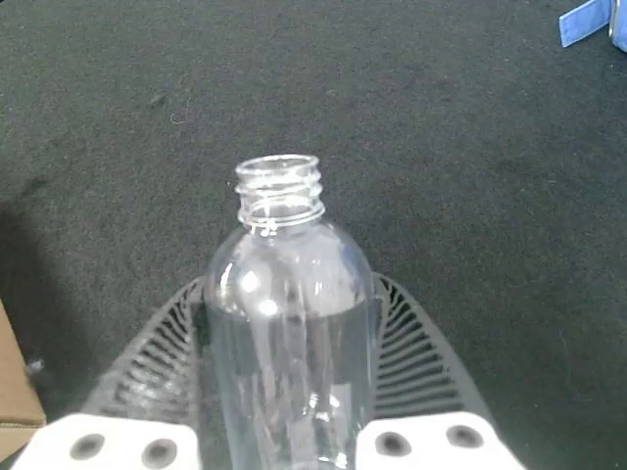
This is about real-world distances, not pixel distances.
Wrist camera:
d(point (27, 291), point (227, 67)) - 18.3 cm.
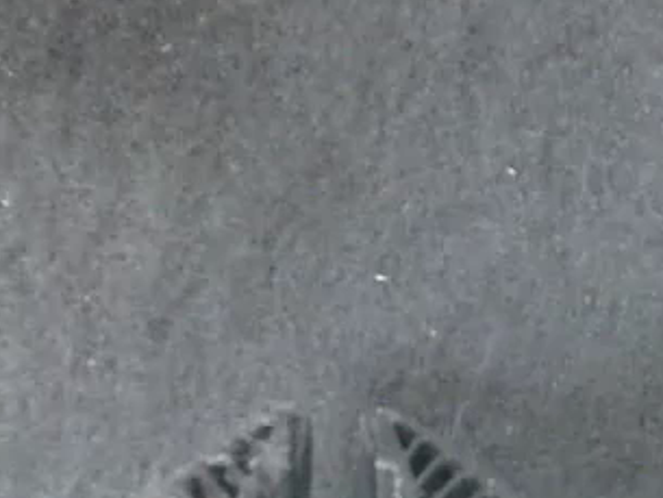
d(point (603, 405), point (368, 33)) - 6.7 cm.
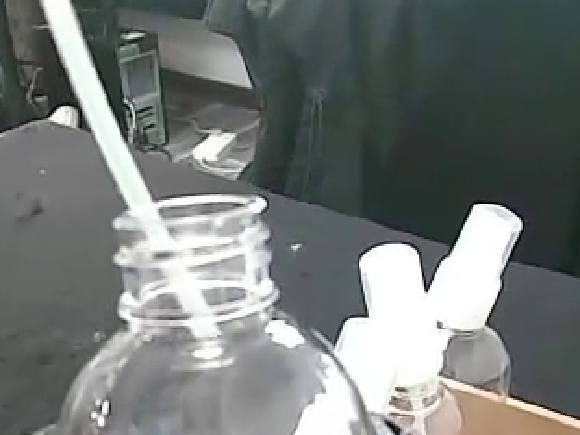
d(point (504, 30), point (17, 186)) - 43.8 cm.
